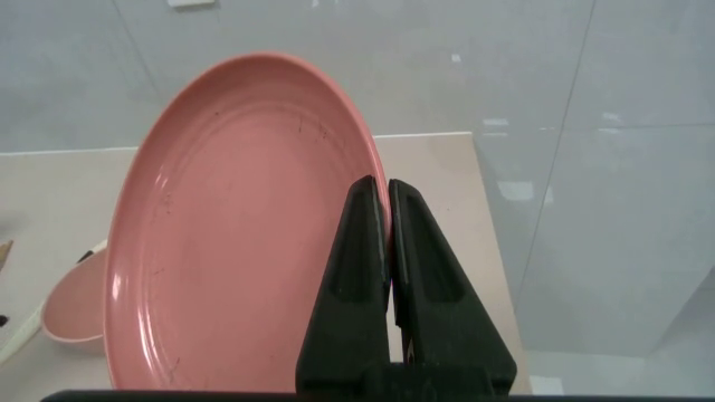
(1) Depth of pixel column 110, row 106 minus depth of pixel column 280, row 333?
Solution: 62.9 cm more distance.
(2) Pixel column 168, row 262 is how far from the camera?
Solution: That's 19.5 cm.
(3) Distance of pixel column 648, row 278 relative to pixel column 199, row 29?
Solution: Around 113.3 cm, point to point.
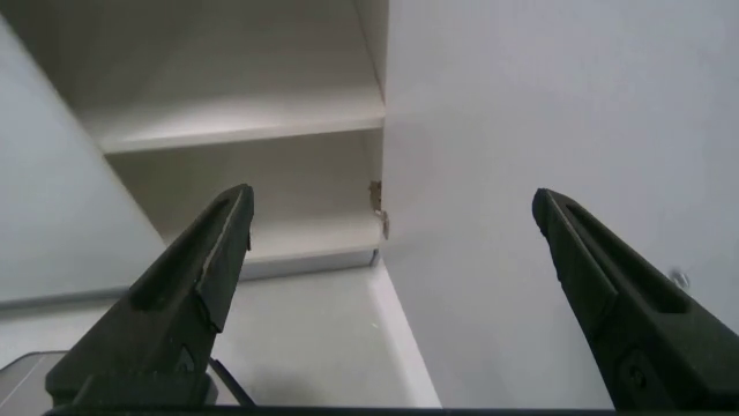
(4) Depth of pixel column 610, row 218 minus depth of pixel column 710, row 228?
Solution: 4.6 cm more distance.
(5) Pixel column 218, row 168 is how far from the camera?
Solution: That's 82.4 cm.
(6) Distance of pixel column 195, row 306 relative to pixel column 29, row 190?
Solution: Around 59.9 cm, point to point.
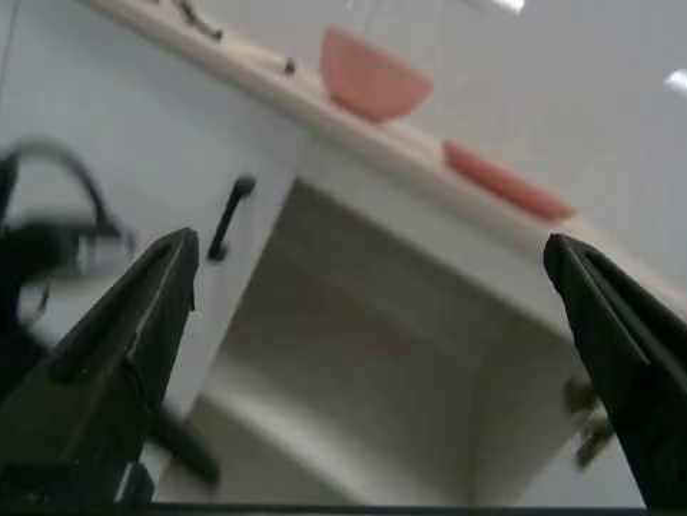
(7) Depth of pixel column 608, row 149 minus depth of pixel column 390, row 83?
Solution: 37.4 cm more distance.
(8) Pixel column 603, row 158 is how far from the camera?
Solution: That's 89.6 cm.
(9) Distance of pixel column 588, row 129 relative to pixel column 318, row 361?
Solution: Around 66.5 cm, point to point.
